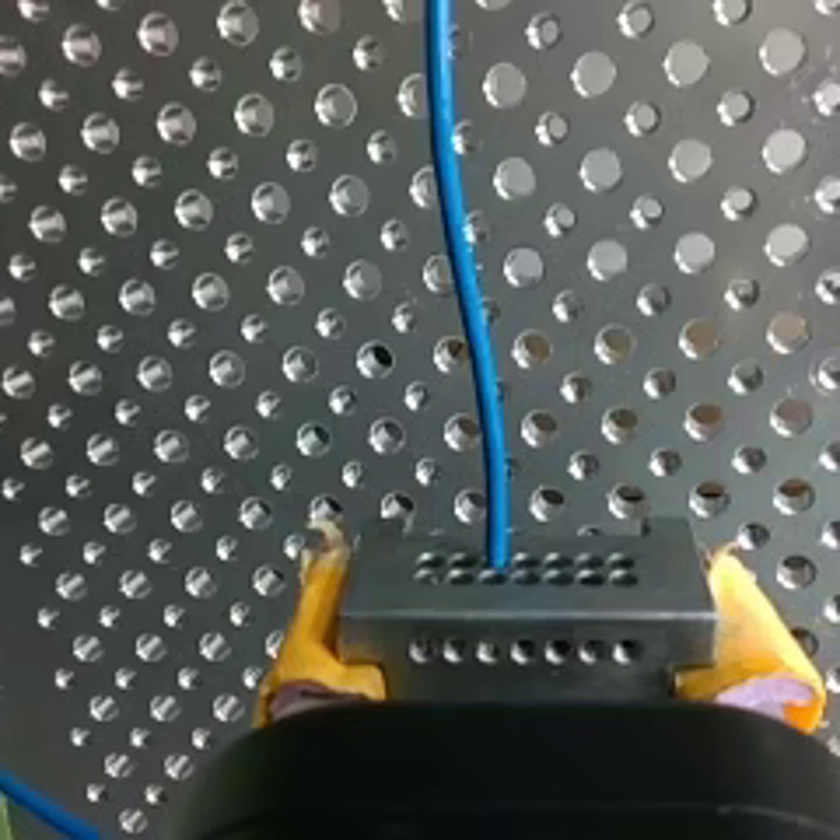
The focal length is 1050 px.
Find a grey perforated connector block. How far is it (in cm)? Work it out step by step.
Location: (579, 624)
Edges: (340, 613), (711, 609)
Span in pixels = √((711 - 340)² + (613 - 609)²) = 371 px
Actual span ≈ 4.0 cm
Distance from the camera = focal length · actual span / span in pixels = 1050 · 4.0 / 371 = 11.3 cm
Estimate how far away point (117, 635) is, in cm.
30.5
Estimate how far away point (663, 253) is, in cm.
24.2
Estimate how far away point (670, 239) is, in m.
0.240
